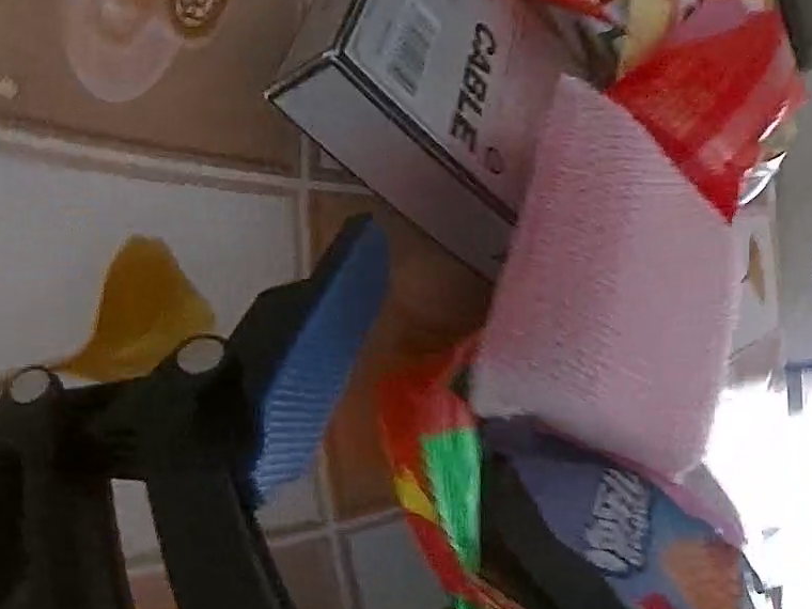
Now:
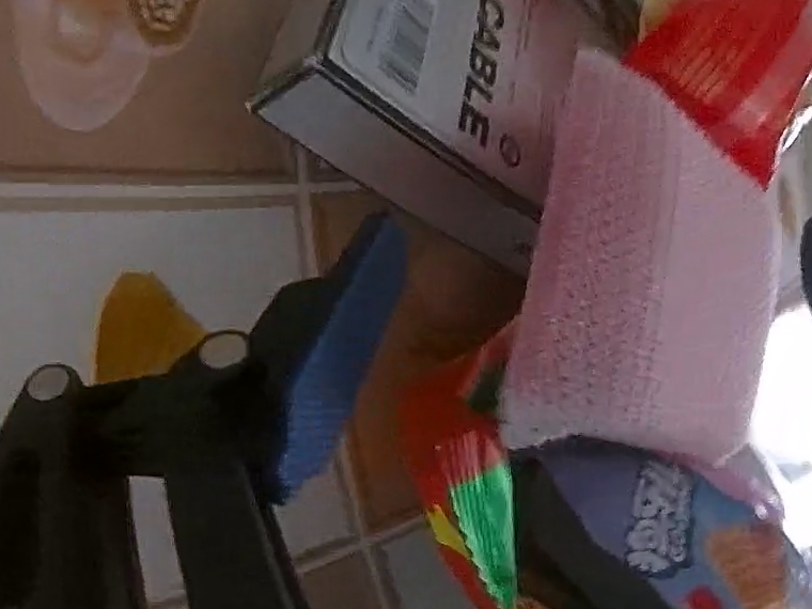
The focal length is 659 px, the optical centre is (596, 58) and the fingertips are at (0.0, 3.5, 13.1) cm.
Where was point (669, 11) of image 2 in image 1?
[646, 56]
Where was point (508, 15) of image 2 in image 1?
[499, 44]
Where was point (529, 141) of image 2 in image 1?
[511, 155]
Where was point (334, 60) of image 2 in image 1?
[349, 56]
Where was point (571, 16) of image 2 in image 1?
[555, 53]
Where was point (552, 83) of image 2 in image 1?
[535, 108]
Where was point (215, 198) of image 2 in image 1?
[224, 180]
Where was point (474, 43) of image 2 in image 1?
[469, 64]
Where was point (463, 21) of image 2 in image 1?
[460, 44]
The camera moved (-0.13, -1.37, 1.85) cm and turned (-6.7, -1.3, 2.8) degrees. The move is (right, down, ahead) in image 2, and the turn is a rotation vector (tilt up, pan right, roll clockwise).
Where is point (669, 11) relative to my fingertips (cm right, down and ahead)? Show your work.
Same point in image 1: (646, 56)
Lens distortion: small
With the camera's turn undone = (646, 56) rotated by (6.7, 1.3, -2.8) degrees = (659, -24)
Shift in y = -24 - 11 = -35 px
Pixels from centre = -24 - 58 = -82 px
Depth = (focal length * move down - pixels from centre * move ahead) / shift = (659 * (-1.37) - (-82) * 1.85) / (-35) = (-902.83 - (-151.7)) / (-35) = -751.13 / (-35) = 21.5 cm
Right of the camera = (x - centre x) * depth / focal length = (669 - 596) * 21.5 / 659 = 2.4 cm
Down from the camera = (y - centre y) * depth / focal length = (11 - 58) * 21.5 / 659 = -1.5 cm
Offset = (right, down, depth) - fingertips = (2.4, -1.5, 21.5) - (0.0, 3.5, 13.1) = (2.4, -5.0, 8.4) cm
Between the fingers? no
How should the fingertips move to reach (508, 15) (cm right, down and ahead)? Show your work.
Same point in image 1: (499, 44)
Lens distortion: small
With the camera's turn undone = (499, 44) rotated by (6.7, 1.3, -2.8) degrees = (511, -29)
Shift in y = -29 - 15 = -44 px
Pixels from centre = -29 - 58 = -87 px
Depth = (focal length * move down - pixels from centre * move ahead) / shift = (659 * (-1.37) - (-87) * 1.85) / (-44) = (-902.83 - (-160.95)) / (-44) = -741.88 / (-44) = 16.9 cm
Right of the camera = (x - centre x) * depth / focal length = (508 - 596) * 16.9 / 659 = -2.3 cm
Down from the camera = (y - centre y) * depth / focal length = (15 - 58) * 16.9 / 659 = -1.1 cm
Offset = (right, down, depth) - fingertips = (-2.3, -1.1, 16.9) - (0.0, 3.5, 13.1) = (-2.3, -4.6, 3.8) cm
Between the fingers? no
